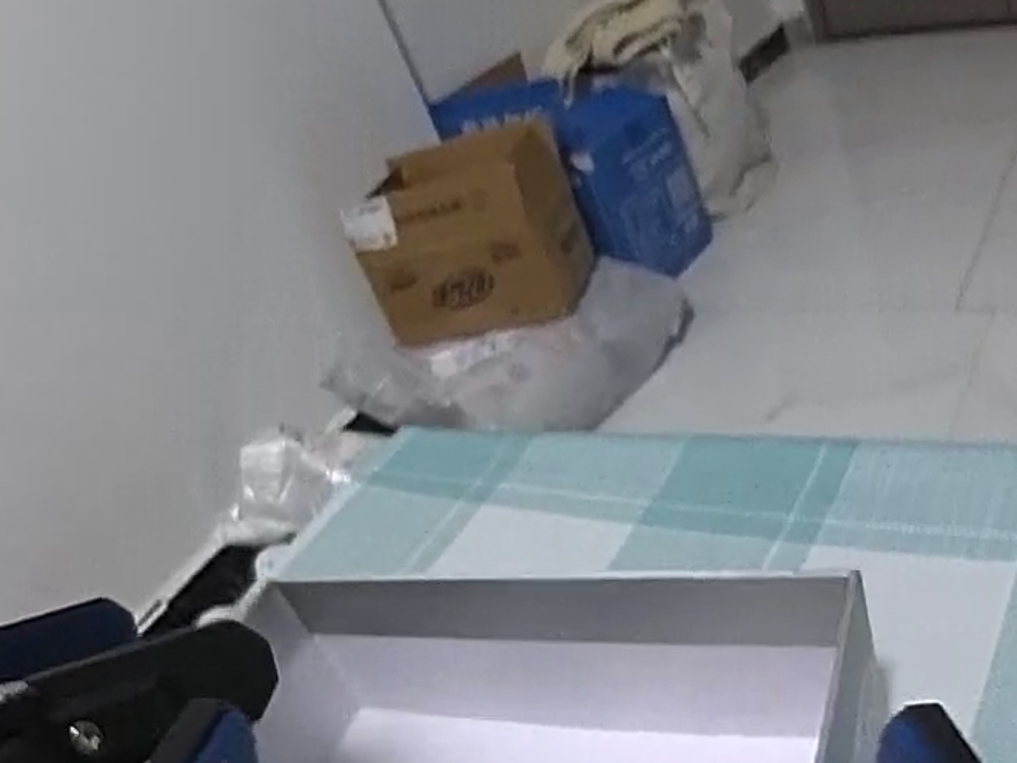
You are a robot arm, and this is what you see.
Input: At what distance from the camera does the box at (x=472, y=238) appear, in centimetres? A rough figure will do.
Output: About 116 cm from the camera.
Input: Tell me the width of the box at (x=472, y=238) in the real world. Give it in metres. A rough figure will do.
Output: 0.28 m
